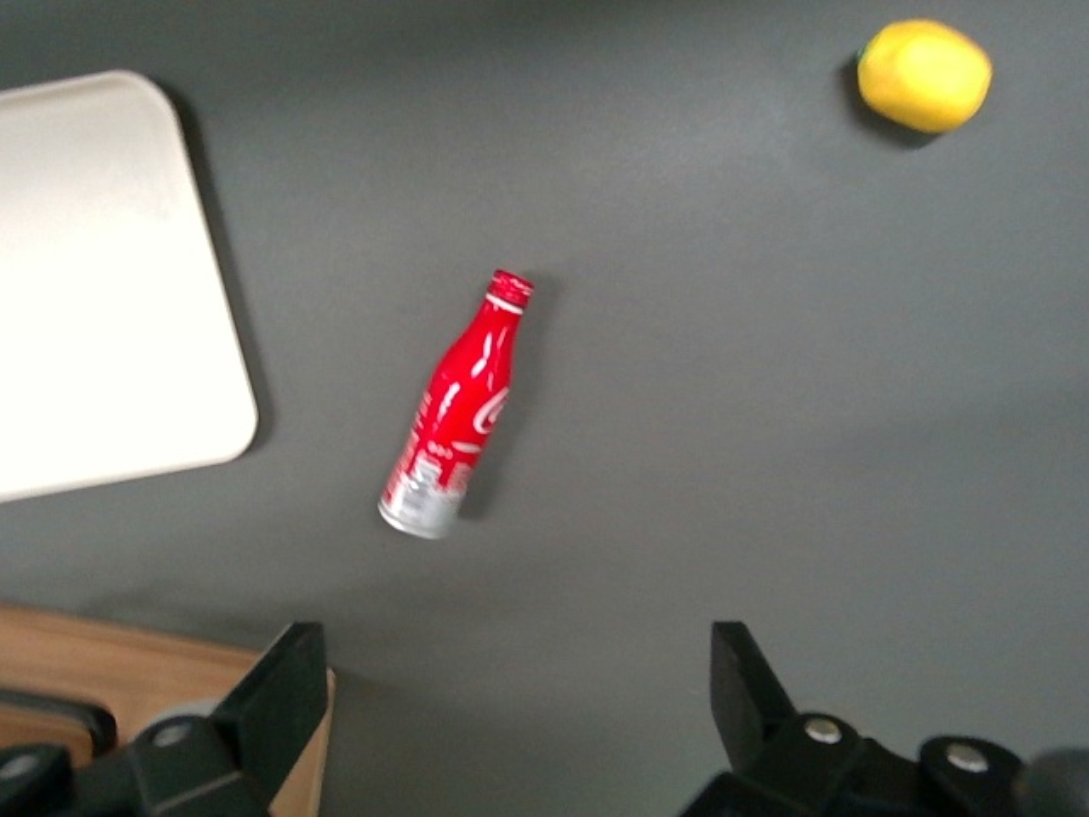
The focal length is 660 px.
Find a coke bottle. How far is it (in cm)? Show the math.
Pixel: (458, 414)
Edges: (405, 532), (517, 276)
Apparent size = √((517 − 405)² + (532 − 276)²) = 279 px
Real size ≈ 18.7 cm
Distance = focal length × real size / apparent size = 660 × 18.7 / 279 = 44.2 cm
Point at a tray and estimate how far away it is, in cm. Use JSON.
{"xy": [102, 290], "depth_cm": 45.5}
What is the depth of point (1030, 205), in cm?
45.0
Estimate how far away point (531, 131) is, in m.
0.440
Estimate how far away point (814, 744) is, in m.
0.091
